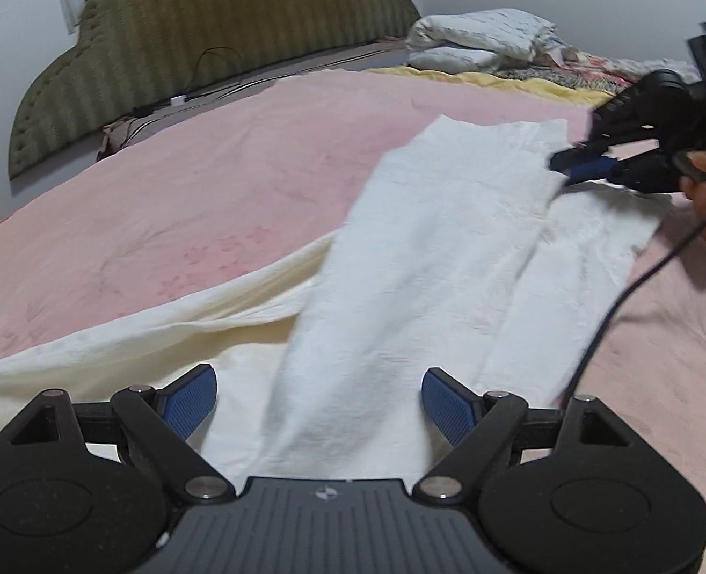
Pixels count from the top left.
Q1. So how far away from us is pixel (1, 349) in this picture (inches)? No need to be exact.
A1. The camera is 9 inches from pixel (1, 349).

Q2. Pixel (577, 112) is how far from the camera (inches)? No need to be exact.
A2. Pixel (577, 112) sits about 18 inches away.

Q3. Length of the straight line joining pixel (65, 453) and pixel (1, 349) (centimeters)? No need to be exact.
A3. My estimate is 27 centimeters.

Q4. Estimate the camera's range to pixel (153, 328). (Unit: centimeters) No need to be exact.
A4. Estimated at 18 centimeters.

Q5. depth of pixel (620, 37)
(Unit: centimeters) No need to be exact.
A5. Somewhere near 116 centimeters.

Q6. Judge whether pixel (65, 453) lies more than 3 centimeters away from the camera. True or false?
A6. True.

